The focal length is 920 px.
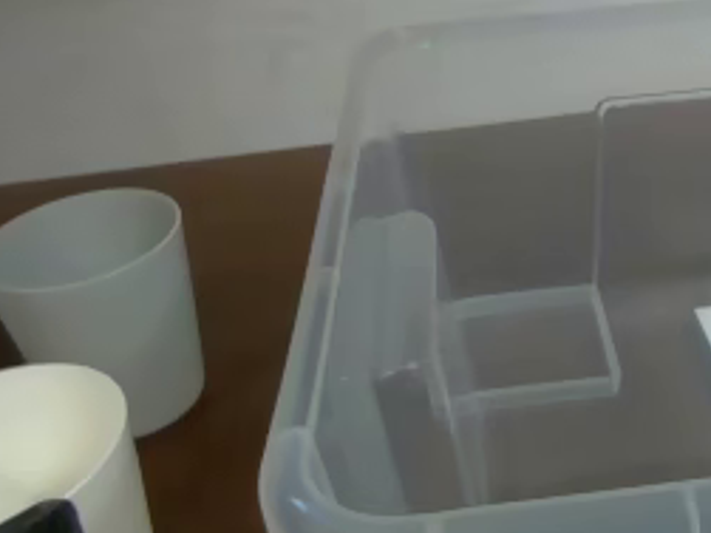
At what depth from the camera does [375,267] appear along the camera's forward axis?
0.28 meters

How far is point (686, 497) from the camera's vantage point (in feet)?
0.46

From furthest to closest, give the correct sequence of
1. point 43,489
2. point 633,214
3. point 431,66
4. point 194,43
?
point 194,43
point 633,214
point 431,66
point 43,489

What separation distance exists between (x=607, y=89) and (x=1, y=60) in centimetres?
42.8

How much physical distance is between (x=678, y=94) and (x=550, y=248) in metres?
0.09

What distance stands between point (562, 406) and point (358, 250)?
5.32 inches

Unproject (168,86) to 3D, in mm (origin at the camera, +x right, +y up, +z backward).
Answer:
(-119, 119, -636)

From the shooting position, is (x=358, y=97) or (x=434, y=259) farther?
(x=434, y=259)

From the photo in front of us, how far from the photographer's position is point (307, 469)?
172mm

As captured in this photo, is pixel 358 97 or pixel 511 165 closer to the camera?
pixel 358 97

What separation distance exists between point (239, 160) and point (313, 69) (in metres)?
0.08

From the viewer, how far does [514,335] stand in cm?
40.2

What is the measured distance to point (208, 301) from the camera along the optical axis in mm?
496

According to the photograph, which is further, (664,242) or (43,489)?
(664,242)

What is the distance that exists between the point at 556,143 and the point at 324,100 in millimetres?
284

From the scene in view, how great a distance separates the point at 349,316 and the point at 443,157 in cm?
15.9

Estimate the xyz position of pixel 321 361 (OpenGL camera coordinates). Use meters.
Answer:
(-0.006, -0.020, -0.200)

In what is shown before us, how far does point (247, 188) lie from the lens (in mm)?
604

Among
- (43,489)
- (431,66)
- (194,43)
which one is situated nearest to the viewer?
(43,489)

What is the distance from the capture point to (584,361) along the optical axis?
378mm

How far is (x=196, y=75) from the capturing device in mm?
630

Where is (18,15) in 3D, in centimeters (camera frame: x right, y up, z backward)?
(-20.6, 15.8, -62.0)

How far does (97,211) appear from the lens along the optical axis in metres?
0.42
